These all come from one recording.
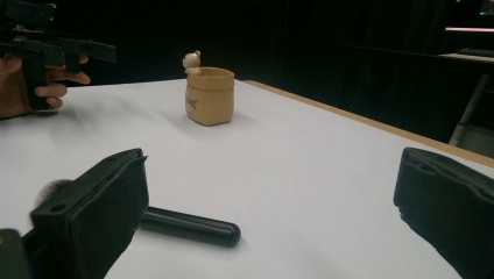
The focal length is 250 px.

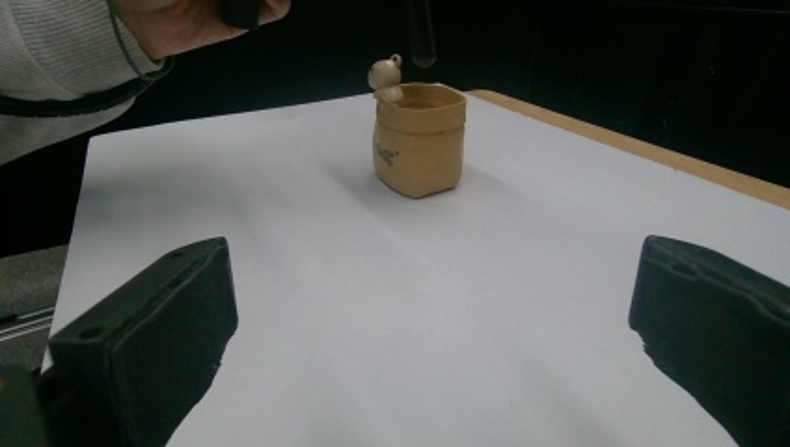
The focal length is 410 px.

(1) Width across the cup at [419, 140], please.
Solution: Approx. 76mm
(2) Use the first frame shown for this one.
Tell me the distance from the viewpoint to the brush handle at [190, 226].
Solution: Approx. 185mm
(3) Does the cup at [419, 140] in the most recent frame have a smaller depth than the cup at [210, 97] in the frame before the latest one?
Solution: Yes
